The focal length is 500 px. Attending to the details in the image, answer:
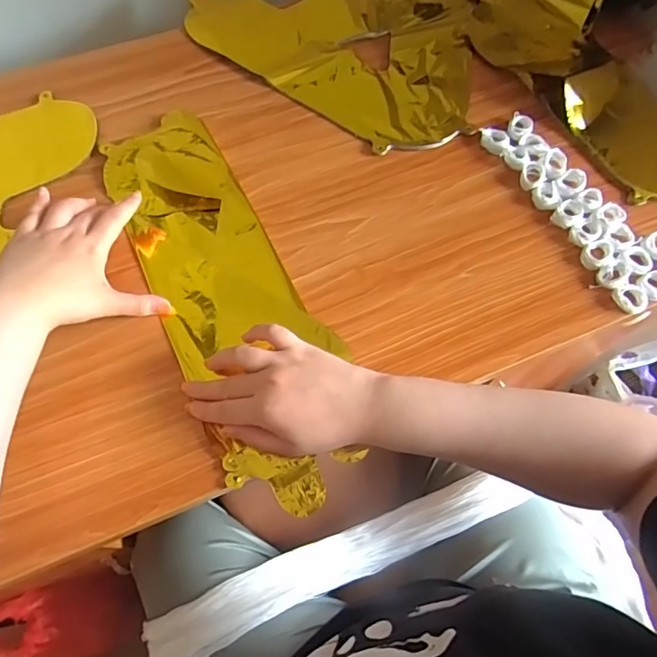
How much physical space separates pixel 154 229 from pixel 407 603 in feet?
1.486

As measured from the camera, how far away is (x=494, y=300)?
1.572 feet

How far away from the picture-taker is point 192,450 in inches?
16.77

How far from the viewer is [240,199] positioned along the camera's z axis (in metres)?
0.524

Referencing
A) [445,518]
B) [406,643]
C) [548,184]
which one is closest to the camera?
[406,643]

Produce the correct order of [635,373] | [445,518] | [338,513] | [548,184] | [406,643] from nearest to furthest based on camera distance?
[406,643], [548,184], [445,518], [338,513], [635,373]

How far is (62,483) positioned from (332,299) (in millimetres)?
280

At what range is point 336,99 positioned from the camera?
0.584 meters

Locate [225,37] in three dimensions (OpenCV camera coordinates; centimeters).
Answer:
(-12.8, -36.2, 62.5)

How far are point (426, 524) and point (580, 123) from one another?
0.500 m

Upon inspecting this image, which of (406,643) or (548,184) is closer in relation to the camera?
(406,643)

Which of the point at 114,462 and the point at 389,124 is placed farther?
the point at 389,124

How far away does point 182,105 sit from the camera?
576 millimetres

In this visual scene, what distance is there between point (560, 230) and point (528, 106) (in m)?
0.176

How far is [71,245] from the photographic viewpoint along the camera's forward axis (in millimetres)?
440

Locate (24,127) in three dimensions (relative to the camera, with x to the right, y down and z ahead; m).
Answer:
(-0.337, -0.223, 0.557)

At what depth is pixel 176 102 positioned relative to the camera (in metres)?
0.579

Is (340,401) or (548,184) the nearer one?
(340,401)

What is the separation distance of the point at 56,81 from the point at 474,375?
58.2cm

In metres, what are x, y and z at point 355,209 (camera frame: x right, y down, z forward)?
(0.029, -0.125, 0.527)

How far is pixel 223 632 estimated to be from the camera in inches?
20.89

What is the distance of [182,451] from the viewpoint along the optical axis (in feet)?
1.399

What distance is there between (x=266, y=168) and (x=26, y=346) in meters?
0.297
